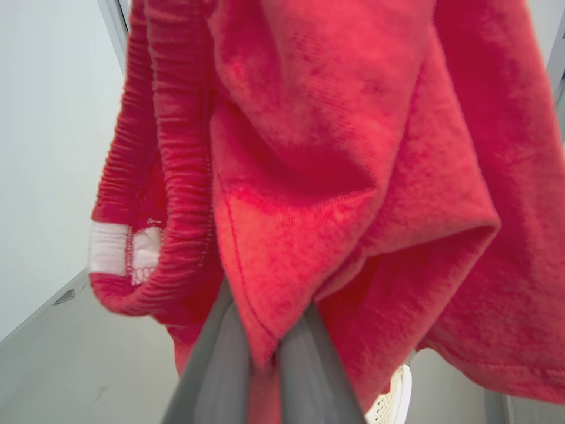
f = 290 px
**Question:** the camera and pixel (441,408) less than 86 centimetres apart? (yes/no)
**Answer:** Yes

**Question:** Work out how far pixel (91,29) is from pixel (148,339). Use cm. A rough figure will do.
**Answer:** 73 centimetres

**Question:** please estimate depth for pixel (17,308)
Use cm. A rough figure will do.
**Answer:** 55 centimetres

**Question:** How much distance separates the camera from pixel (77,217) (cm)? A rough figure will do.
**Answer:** 65 centimetres

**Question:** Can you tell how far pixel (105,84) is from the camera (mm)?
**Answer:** 670 millimetres

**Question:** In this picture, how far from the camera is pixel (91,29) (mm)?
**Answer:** 616 millimetres

